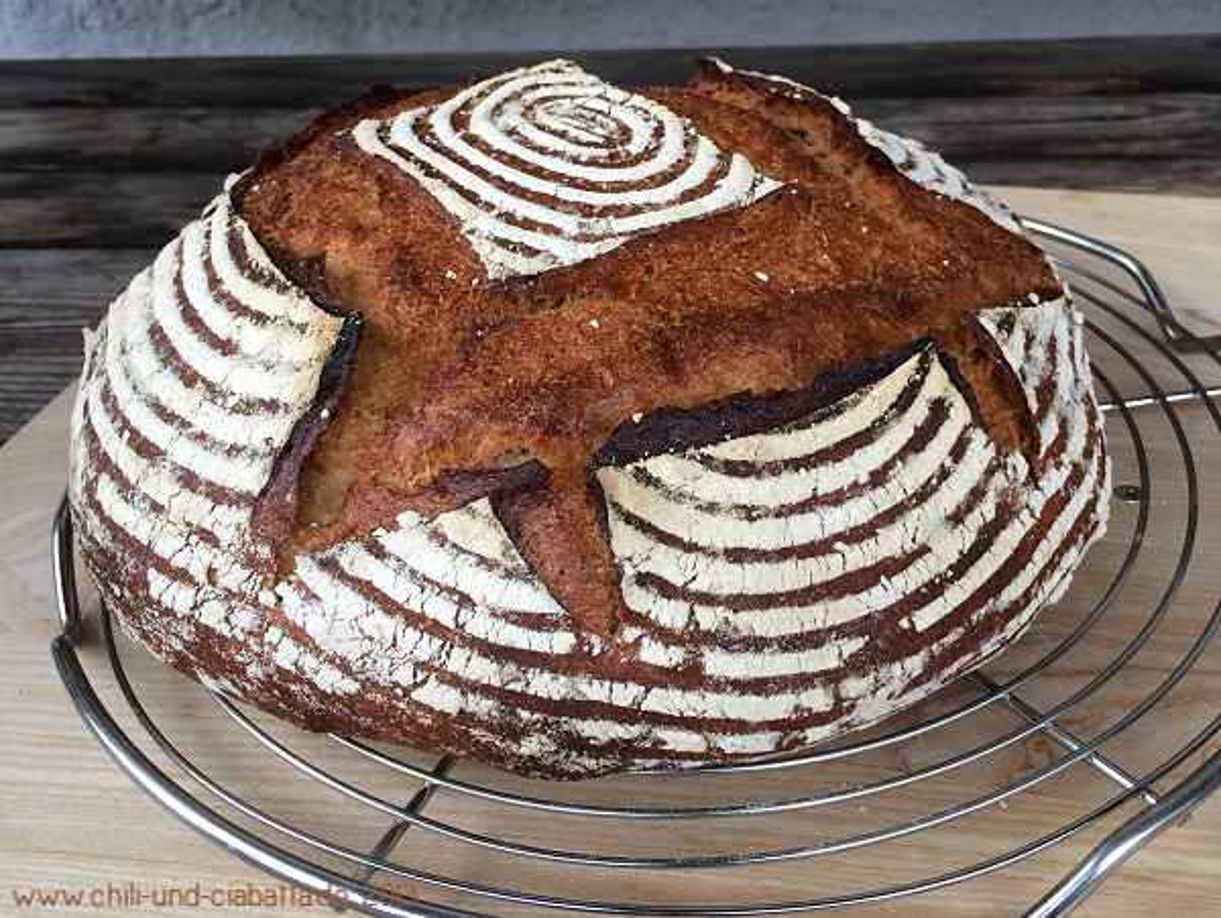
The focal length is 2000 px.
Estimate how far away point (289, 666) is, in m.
0.47
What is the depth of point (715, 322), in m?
0.47
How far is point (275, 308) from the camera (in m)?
0.47
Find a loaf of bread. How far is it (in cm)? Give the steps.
Pixel: (591, 428)
Edge pixels: (78, 444), (1095, 412)
Size in pixels = √((1095 − 78)² + (444 − 412)²) = 1018 px
Actual size ≈ 24.0 cm
Distance = focal length × actual size / size in pixels = 2000 × 24.0 / 1018 = 47.2 cm
